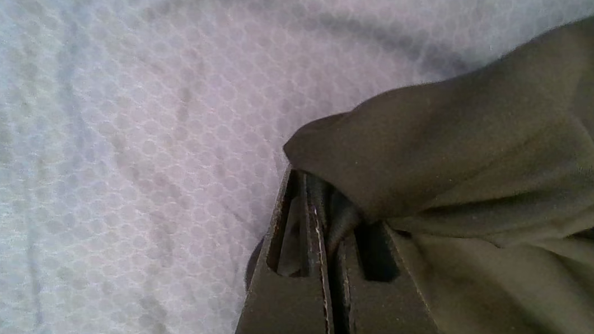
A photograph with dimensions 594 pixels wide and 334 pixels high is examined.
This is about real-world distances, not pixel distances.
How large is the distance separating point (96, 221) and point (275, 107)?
0.100 meters

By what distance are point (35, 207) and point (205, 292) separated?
3.48 inches

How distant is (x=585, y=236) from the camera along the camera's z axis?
0.605ft

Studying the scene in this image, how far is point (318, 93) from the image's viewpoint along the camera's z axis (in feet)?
0.580

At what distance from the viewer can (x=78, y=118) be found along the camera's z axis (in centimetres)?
16.3

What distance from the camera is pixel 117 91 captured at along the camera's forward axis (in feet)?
0.541

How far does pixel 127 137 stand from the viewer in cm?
16.6

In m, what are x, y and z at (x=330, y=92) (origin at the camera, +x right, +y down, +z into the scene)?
(0.016, -0.036, 0.178)

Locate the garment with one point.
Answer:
(461,156)

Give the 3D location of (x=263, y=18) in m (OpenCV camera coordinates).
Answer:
(-0.016, -0.070, 0.172)

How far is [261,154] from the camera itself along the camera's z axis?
6.88 inches

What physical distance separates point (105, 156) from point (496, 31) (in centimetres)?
19.5

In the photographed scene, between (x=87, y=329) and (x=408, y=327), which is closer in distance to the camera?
(x=408, y=327)

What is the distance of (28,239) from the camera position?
163mm

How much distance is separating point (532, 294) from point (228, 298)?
15.1cm

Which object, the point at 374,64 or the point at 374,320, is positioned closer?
the point at 374,320

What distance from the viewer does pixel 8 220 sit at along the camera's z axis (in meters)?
0.161
